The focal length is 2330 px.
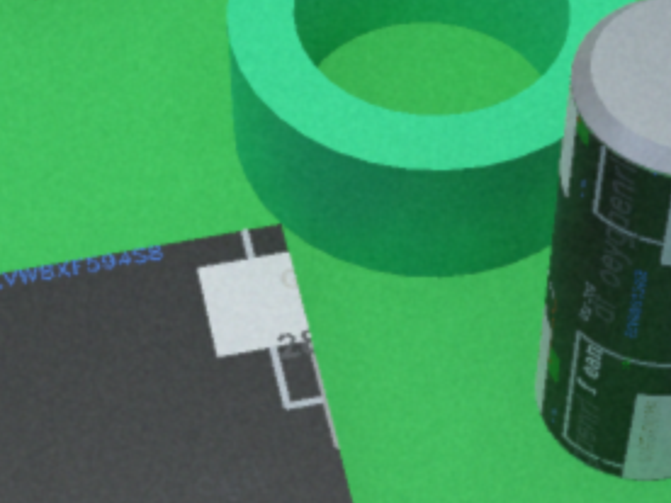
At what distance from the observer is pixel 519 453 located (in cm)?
61.1

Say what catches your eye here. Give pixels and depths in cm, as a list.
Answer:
- can (667,229): 51.5 cm

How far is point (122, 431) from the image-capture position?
0.597 meters

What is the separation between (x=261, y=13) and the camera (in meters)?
0.638

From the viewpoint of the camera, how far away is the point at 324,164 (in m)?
0.617

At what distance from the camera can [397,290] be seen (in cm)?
64.1

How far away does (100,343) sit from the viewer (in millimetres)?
613

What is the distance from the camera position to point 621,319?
0.548m

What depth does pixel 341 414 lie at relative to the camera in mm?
618
